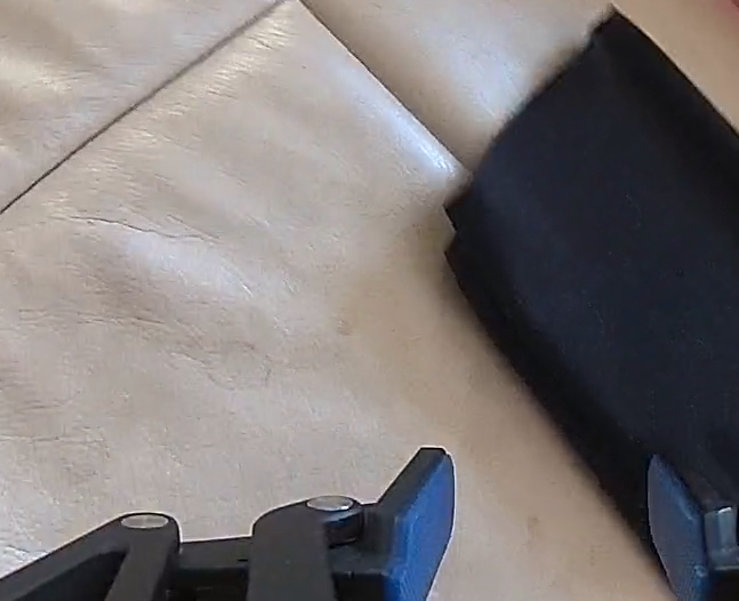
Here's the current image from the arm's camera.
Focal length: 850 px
Tell me the distance from the viewpoint to pixel column 679, row 325. (Unit: millimeters)
Depth: 219 millimeters.
What depth does the camera see pixel column 507, row 462 at? (Unit: millimeters)
Maybe 191 millimeters.
What is the distance between the camera and pixel column 176, row 115? (Unit: millimeters)
It's 180 millimeters away.
Which one is closer to the lens, pixel column 137, row 304 or pixel column 732, row 155, in this image?
Looks like pixel column 137, row 304.
Is pixel column 69, row 297 less than 200 millimeters out from the lens? Return a boolean.
True
How far back from the lens is pixel column 87, row 467? (Unit: millimeters)
The camera is 153 millimeters from pixel column 87, row 467.
